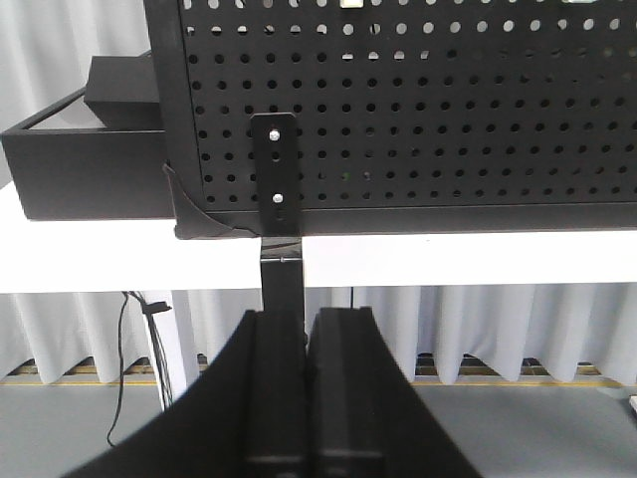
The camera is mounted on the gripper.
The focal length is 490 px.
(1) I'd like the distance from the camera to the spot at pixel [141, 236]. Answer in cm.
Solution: 38.1 cm
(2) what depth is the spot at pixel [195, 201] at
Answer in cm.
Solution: 35.7 cm
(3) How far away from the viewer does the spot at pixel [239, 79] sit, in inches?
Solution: 12.4 in
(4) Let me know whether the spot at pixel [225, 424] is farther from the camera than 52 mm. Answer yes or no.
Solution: yes
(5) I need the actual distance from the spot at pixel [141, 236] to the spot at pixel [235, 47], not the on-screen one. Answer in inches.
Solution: 6.5 in
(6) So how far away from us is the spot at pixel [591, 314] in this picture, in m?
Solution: 1.293 m
